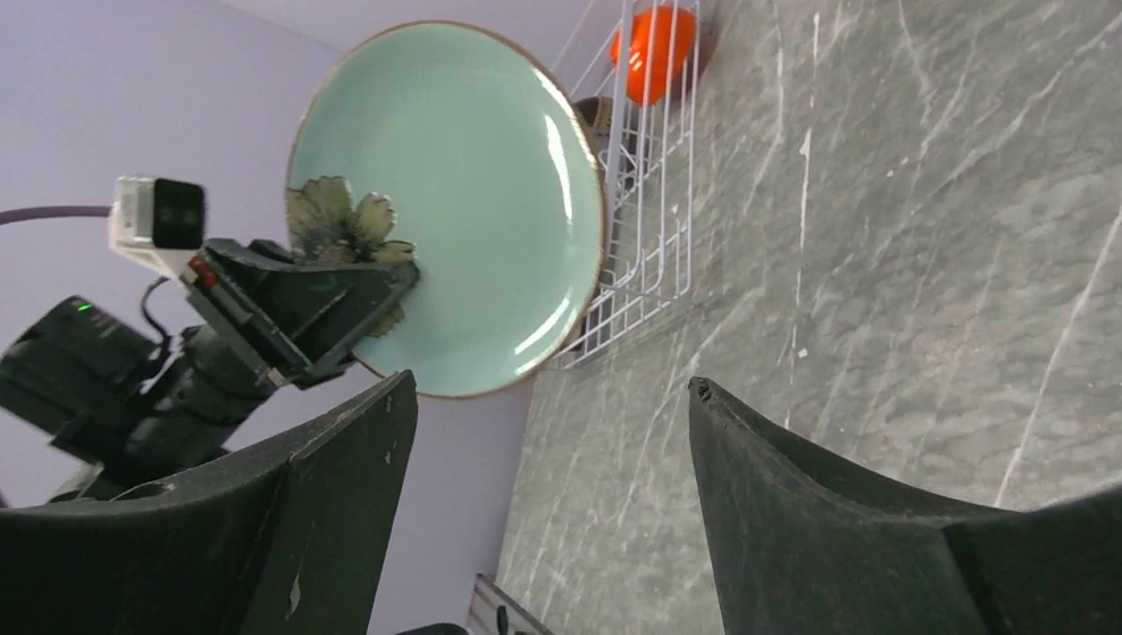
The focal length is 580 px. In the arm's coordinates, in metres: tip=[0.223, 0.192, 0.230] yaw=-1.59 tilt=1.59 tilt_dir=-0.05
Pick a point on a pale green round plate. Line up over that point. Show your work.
Pale green round plate: at (442, 122)
Where the gripper would land: (1074, 529)
Offset right in the picture ≈ -0.057 m
Offset up in the picture ≈ 0.192 m
Picture right, in the arm's axes = (cos(yaw), sin(yaw)) = (cos(-1.59), sin(-1.59)) = (-0.019, -1.000)
Picture up, in the arm's axes = (-sin(yaw), cos(yaw)) = (1.000, -0.019)
Move = offset right × picture right + offset up × picture up = -0.057 × (-0.019, -1.000) + 0.192 × (1.000, -0.019) = (0.193, 0.053) m
New position = tip + move = (0.223, 0.192) + (0.193, 0.053) = (0.416, 0.245) m
Distance to move = √(0.193² + 0.053²) = 0.200 m
Lined up to begin with (within 0.02 m)? 0.200 ≥ 0.02, so no
